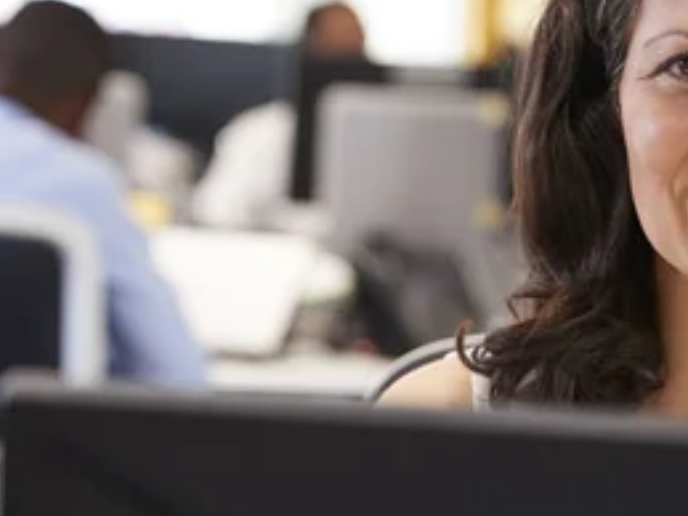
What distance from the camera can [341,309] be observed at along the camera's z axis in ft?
11.7

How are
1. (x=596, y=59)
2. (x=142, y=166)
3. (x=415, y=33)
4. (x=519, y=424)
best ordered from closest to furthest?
(x=519, y=424) → (x=596, y=59) → (x=142, y=166) → (x=415, y=33)

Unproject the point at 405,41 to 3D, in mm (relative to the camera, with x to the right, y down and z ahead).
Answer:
(345, -1225, 10636)

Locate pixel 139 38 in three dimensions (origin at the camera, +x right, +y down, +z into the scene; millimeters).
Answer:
(-498, -535, 4637)

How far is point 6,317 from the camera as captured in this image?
2310mm

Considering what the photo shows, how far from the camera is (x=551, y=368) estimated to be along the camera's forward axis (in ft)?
4.33

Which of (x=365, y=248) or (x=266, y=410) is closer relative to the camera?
(x=266, y=410)

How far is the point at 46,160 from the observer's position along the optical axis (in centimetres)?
272

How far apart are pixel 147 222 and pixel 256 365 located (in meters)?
0.64

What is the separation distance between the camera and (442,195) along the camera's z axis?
12.0 feet

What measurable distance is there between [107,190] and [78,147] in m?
0.15

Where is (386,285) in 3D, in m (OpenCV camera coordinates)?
(0.08, 0.05, 3.43)

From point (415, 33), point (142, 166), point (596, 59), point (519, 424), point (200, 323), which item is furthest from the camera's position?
point (415, 33)

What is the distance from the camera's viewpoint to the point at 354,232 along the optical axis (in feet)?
12.2

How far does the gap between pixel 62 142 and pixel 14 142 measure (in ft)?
0.28

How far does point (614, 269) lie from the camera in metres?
1.36

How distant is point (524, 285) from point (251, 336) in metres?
1.92

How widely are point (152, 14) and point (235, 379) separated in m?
7.06

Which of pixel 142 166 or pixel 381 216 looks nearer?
pixel 381 216

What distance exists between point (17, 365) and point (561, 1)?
115cm

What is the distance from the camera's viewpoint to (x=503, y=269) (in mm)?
3539

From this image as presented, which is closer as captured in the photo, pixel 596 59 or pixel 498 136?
pixel 596 59

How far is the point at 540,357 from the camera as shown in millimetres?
1334
